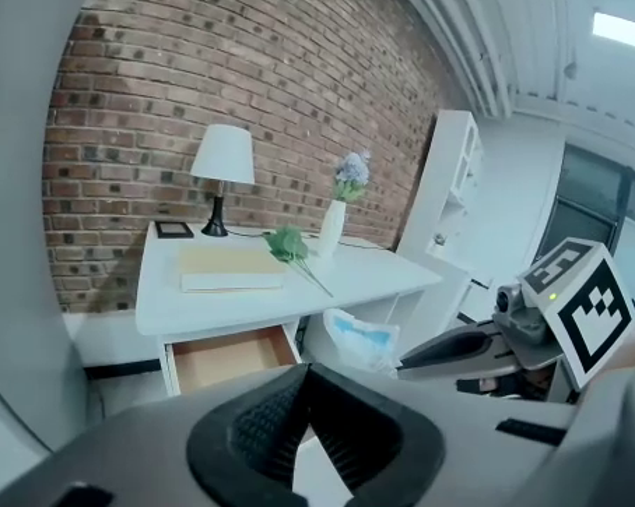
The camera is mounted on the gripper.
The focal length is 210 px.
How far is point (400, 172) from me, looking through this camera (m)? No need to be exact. 1.56m
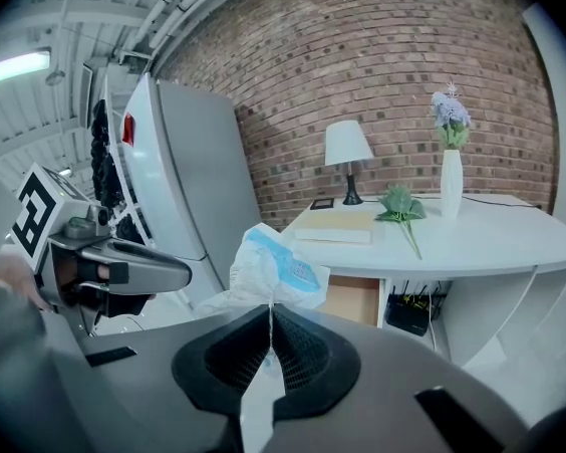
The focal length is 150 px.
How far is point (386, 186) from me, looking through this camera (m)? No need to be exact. 0.72m
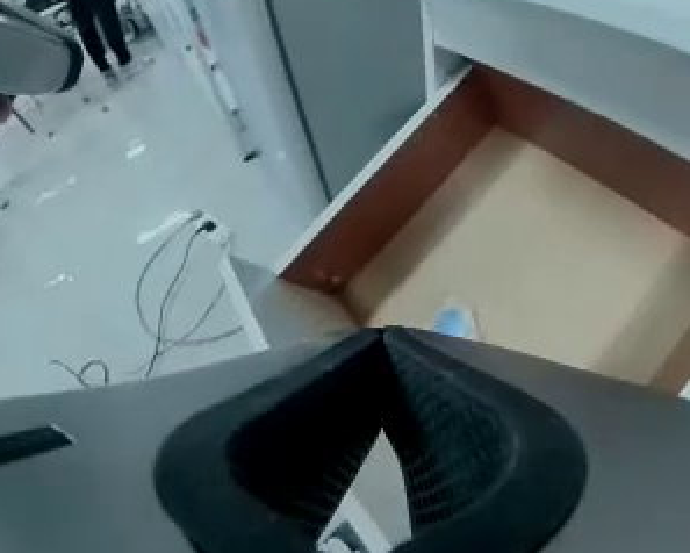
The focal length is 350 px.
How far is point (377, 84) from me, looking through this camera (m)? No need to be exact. 0.70m
